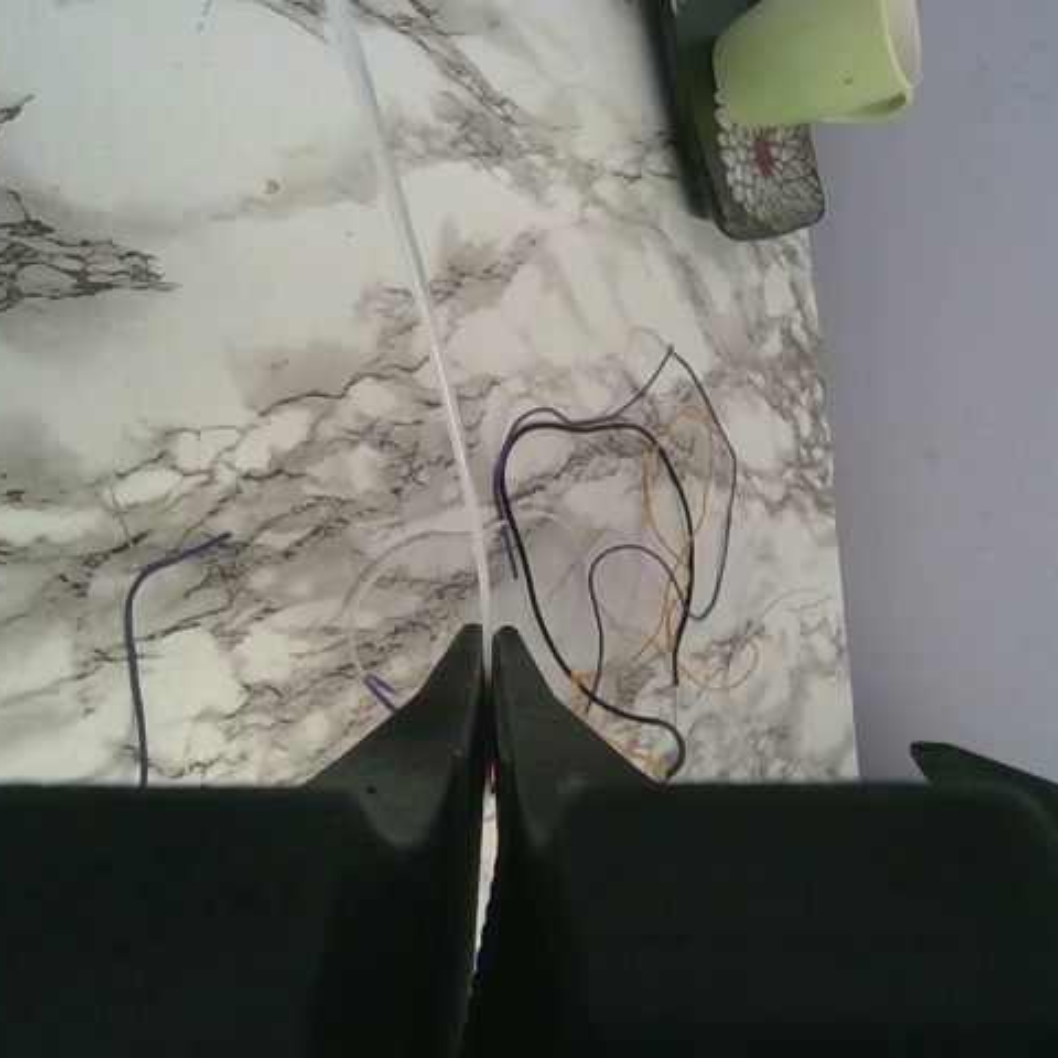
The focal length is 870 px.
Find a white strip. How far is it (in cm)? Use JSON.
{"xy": [347, 45], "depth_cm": 31.4}
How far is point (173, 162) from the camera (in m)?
0.26
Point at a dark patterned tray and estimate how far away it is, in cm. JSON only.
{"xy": [752, 177], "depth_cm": 57.5}
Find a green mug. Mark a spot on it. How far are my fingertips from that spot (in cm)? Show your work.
Where the fingertips would meet: at (463, 636), depth: about 15.0 cm
Green mug: at (796, 60), depth: about 50.0 cm
Forward = object depth - fingertip depth = 50.0 - 15.0 = 35.0 cm
Right of the fingertips: about 18.0 cm
Down from the fingertips: about -29.3 cm
Distance = sqrt(forward^2 + right^2 + down^2) = sqrt(35.0^2 + 18.0^2 + (-29.3)^2) = 49.1 cm
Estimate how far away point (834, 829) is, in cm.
3.3
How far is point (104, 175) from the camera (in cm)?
24.1
